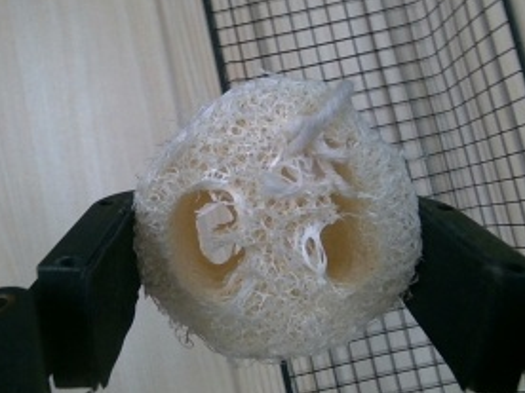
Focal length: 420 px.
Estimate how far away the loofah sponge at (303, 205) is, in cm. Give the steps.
Physical size ≈ 5.3 cm
Endpoints: (160, 306), (387, 147)
Size in the image = sqrt((387 - 160)^2 + (306 - 147)^2) = 277 px
Distance from the camera = focal length * physical size / size in the image = 420 * 5.3 / 277 = 8.0 cm
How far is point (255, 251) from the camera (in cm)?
7.5
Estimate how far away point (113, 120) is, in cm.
28.3
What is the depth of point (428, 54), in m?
0.278
